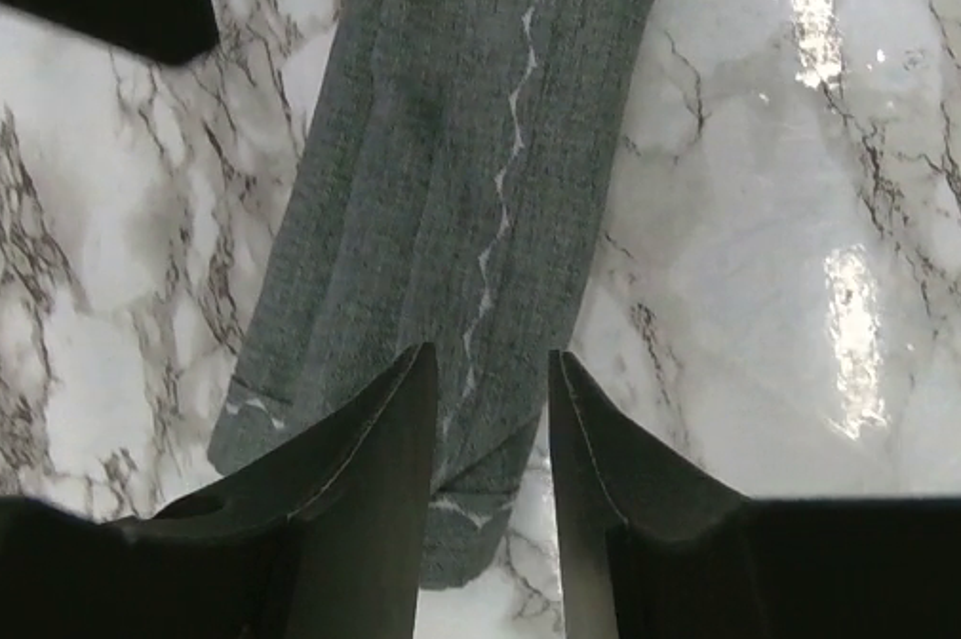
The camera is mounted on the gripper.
> Estimate the left/right move needed to align the gripper with the grey cloth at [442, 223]. Report lengths in mm.
14mm to the left
> In the direction the gripper is pointing, how far off is the grey cloth (mm)?
60mm
